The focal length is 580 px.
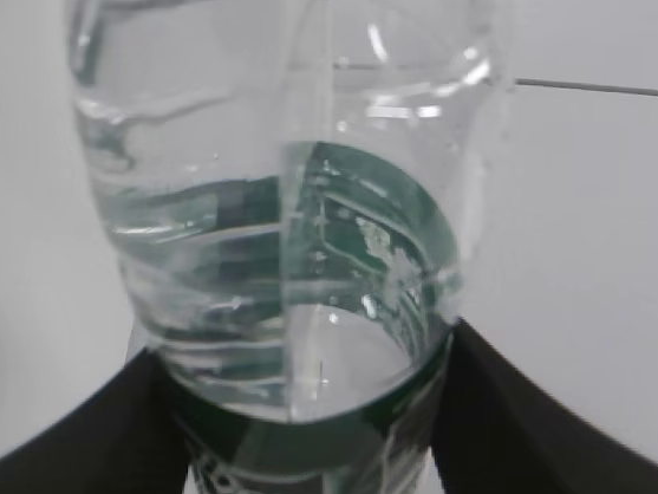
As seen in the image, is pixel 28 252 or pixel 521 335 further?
pixel 521 335

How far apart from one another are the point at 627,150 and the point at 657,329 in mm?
100

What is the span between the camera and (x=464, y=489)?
97 mm

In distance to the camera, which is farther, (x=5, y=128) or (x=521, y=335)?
(x=521, y=335)

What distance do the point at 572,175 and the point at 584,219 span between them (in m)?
0.03

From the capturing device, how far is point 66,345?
0.29 m

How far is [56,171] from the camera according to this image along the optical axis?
0.27m

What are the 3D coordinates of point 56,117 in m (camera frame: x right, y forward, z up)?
(-0.126, 0.265, 0.060)

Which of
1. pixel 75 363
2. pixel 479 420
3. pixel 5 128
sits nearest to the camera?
pixel 479 420

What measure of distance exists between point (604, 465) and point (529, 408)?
0.58 inches

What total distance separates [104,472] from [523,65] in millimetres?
334

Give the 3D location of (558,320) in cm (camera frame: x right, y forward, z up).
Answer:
(12.3, 31.7, -4.0)

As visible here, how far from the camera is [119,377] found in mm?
92

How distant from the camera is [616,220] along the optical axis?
12.77 inches

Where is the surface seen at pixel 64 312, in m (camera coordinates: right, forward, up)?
(-0.130, 0.286, -0.032)

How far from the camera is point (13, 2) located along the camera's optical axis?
0.746ft

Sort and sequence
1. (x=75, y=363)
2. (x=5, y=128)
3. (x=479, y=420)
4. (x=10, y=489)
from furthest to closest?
(x=75, y=363) > (x=5, y=128) > (x=479, y=420) > (x=10, y=489)

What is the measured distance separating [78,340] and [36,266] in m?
0.06

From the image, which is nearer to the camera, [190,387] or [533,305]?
[190,387]

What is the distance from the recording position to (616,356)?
0.31 meters

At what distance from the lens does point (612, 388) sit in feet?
1.01

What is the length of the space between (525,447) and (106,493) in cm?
5.1

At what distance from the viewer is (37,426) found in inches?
10.47
